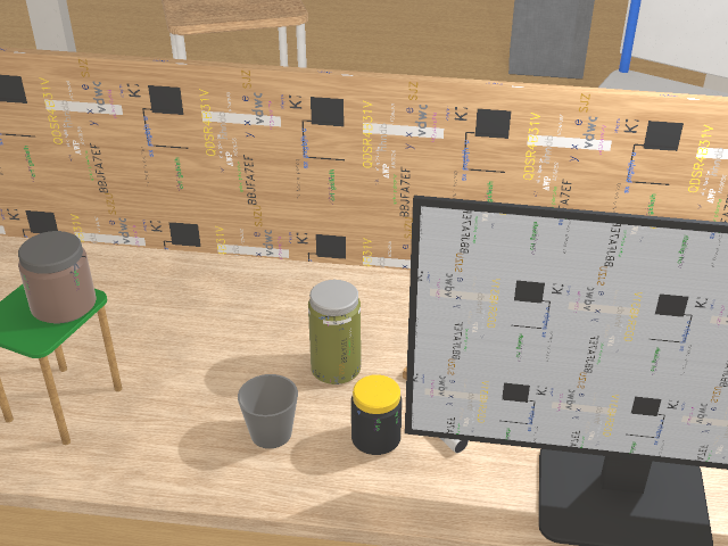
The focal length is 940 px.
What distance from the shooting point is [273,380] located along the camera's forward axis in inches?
52.05

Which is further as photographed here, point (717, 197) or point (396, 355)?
point (717, 197)

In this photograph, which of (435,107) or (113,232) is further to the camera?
(113,232)

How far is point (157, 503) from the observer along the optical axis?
1237mm

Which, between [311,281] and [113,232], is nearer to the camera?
[311,281]

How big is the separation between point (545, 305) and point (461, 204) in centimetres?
16.3

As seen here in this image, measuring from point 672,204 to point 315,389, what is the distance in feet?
2.483

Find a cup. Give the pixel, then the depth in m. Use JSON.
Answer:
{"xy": [269, 402], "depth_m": 1.339}

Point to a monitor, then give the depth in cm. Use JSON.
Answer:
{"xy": [644, 356], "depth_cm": 107.8}

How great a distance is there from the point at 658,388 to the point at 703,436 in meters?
0.099

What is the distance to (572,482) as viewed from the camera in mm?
1246

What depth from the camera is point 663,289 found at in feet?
3.339

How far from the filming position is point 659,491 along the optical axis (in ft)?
4.042

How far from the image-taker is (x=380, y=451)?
1.288 meters

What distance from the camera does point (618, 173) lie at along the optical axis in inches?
65.52

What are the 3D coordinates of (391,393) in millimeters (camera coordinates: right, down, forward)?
(38, 162, 1261)

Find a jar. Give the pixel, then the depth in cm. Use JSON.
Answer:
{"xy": [375, 414], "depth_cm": 125.1}

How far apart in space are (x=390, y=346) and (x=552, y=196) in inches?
18.14

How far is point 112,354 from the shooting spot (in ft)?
4.461

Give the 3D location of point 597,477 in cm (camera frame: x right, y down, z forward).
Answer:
(31.6, 27.6, 125.3)
